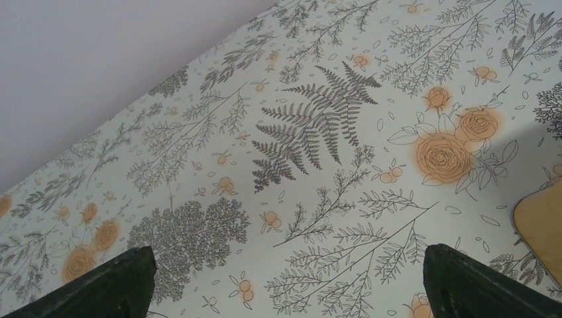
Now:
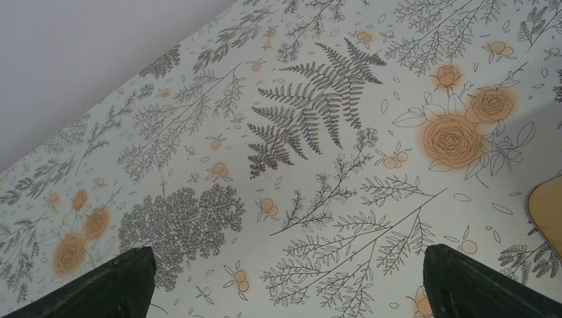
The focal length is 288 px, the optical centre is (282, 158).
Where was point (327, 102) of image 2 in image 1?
[327, 121]
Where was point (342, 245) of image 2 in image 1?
[342, 255]
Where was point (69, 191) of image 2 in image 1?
[80, 205]
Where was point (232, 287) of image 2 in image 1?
[238, 297]
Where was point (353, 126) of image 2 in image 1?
[351, 143]
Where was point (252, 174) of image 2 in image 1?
[256, 188]
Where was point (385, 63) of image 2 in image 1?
[380, 85]
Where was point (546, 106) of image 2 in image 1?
[527, 125]
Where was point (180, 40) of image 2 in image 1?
[187, 61]
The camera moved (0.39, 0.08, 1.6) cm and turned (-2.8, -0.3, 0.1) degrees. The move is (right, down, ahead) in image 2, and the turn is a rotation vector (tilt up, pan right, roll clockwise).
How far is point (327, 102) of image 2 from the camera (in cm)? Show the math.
Same point in image 1: (327, 121)
Lens distortion: small
Without the rotation = (327, 121) rotated by (2.8, 0.3, -0.1) degrees = (329, 106)
Shift in y = 106 - 102 = 4 px, too small to triangulate
Depth by eye ≈ 25.5 cm
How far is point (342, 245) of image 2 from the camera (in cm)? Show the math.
Same point in image 1: (342, 255)
Lens distortion: small
Without the rotation = (342, 255) rotated by (2.8, 0.3, -0.1) degrees = (343, 240)
Shift in y = 240 - 245 = -5 px, too small to triangulate
Depth by eye ≈ 21.6 cm
